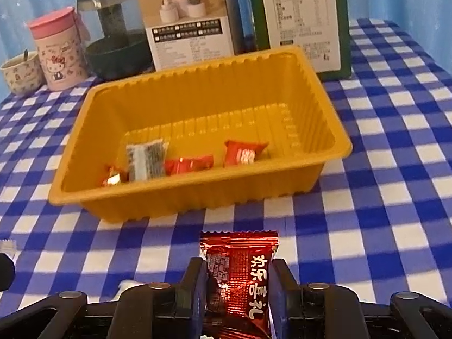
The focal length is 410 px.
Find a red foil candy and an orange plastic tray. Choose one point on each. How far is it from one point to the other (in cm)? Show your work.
Red foil candy: pixel (239, 257), depth ≈ 14.7 cm
Orange plastic tray: pixel (269, 98), depth ≈ 50.2 cm
Difference across the image ≈ 12.9 cm
Depth difference = 50.2 − 14.7 = 35.5 cm
Straight-line distance = √(difference across the image² + depth difference²) = √(12.9² + 35.5²) = 37.8 cm
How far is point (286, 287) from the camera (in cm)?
10.2
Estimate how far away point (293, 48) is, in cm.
47.9
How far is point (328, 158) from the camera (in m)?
0.325
